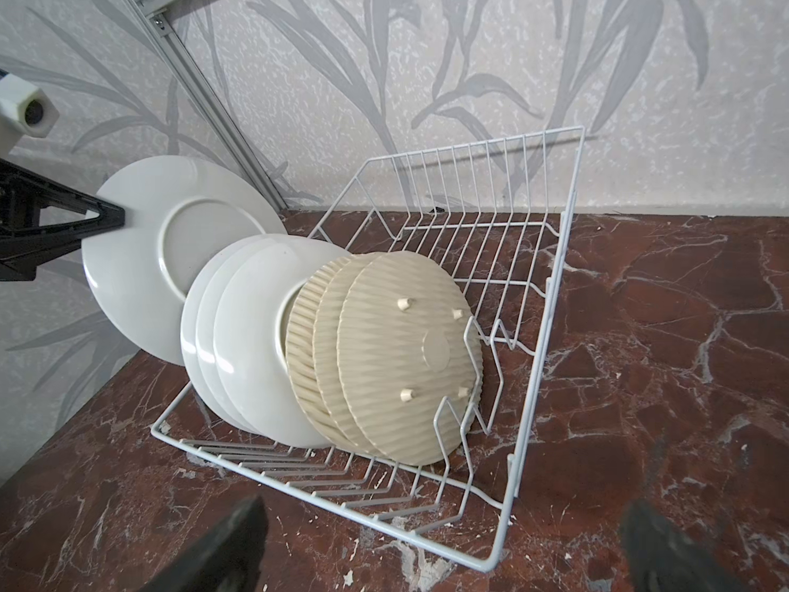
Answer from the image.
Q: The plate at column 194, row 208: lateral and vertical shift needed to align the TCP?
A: Lining the jaws up with the plate at column 194, row 208 requires a translation of 23.7 centimeters to the left and 1.6 centimeters up.
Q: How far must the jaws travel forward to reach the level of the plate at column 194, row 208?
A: The approach depth from the fingertips to the plate at column 194, row 208 is about 28.1 centimeters.
